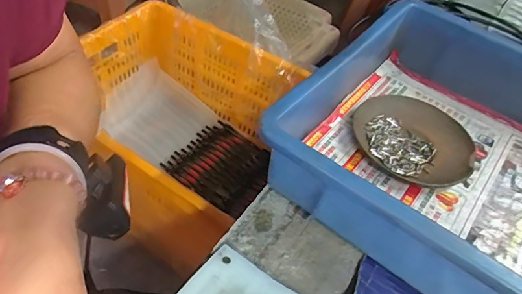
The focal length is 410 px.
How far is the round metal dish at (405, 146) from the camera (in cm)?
40.7
